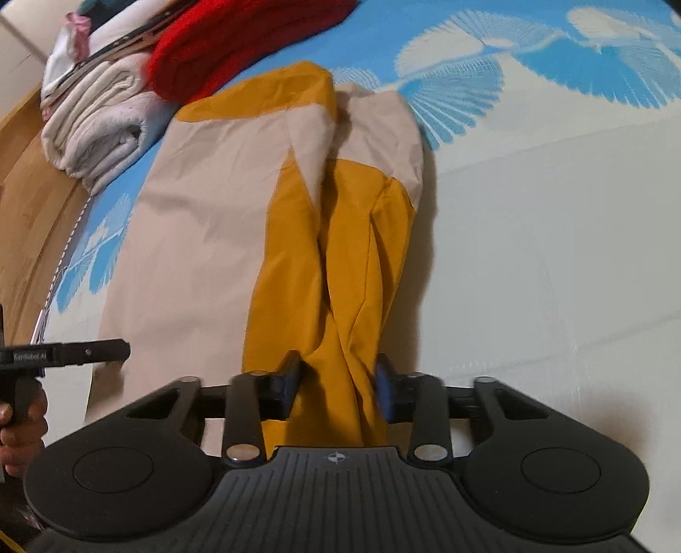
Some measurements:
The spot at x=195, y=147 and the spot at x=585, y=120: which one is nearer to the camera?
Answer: the spot at x=585, y=120
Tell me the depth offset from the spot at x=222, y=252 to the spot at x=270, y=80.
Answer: about 2.8 inches
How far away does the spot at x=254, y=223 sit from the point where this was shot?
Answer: about 7.4 inches
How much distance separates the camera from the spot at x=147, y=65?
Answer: about 25.1 inches
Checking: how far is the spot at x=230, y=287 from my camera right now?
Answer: about 6.9 inches
